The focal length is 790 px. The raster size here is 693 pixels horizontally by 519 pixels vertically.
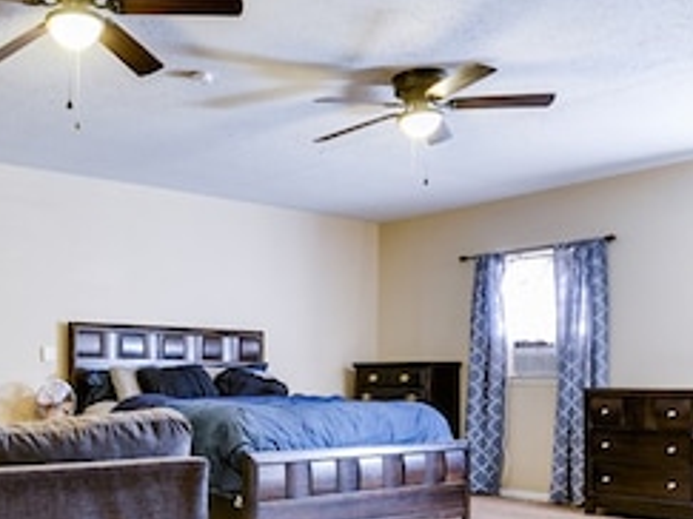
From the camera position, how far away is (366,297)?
8833 millimetres

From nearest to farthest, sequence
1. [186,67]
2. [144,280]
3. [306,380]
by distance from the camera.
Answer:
[186,67], [144,280], [306,380]

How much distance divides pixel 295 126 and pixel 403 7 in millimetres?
1731

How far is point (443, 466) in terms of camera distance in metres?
5.73

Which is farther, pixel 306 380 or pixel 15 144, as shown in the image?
pixel 306 380

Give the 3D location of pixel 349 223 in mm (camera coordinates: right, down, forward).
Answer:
(-52, -336, 8753)

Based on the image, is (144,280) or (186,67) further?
(144,280)

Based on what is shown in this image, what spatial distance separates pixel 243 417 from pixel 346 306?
401cm

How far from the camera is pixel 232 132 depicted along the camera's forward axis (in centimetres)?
559

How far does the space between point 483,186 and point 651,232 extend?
134cm

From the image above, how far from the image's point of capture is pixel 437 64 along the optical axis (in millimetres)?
4718

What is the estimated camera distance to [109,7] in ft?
10.1

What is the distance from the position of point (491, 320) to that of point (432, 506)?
2560 mm

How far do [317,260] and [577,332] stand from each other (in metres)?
2.47

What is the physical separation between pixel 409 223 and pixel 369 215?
19.1 inches

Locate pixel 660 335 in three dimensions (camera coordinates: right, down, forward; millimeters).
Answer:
(2361, 670, 7120)

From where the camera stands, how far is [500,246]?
8084 mm

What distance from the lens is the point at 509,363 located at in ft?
25.7

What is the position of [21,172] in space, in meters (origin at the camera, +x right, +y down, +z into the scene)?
(-2.59, -0.71, 6.03)

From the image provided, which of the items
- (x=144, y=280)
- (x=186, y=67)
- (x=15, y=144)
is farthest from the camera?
(x=144, y=280)

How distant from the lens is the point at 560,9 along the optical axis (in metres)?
4.20

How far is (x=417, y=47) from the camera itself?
4448 mm
